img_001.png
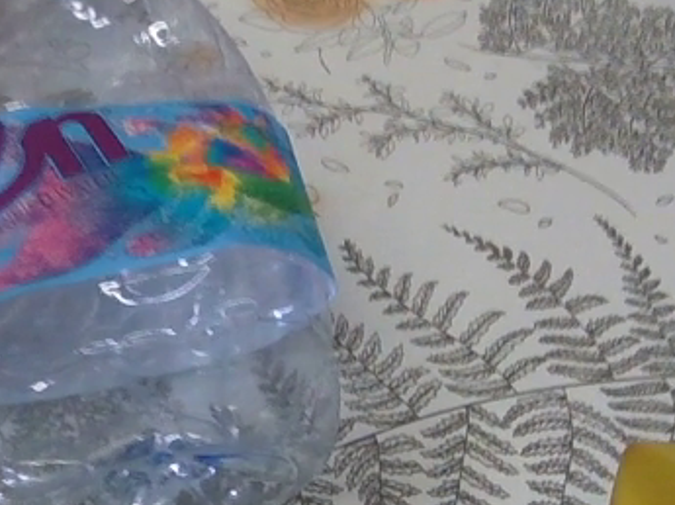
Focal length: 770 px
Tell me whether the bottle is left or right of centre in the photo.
left

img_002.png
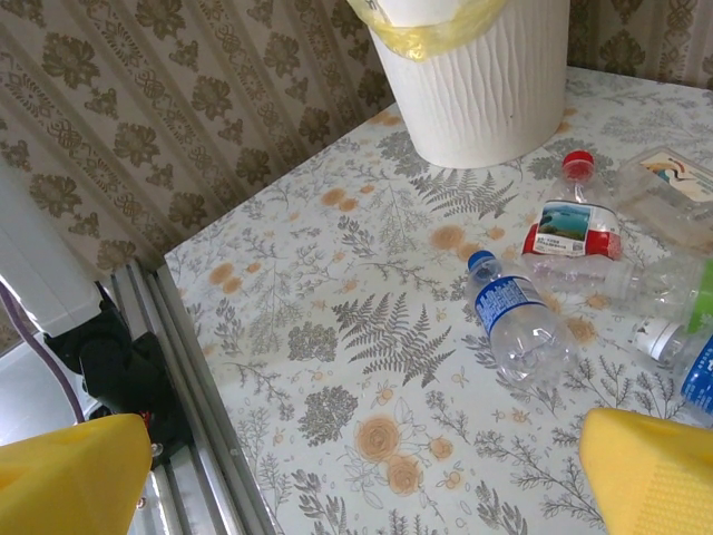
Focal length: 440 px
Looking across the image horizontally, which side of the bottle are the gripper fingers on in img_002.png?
left

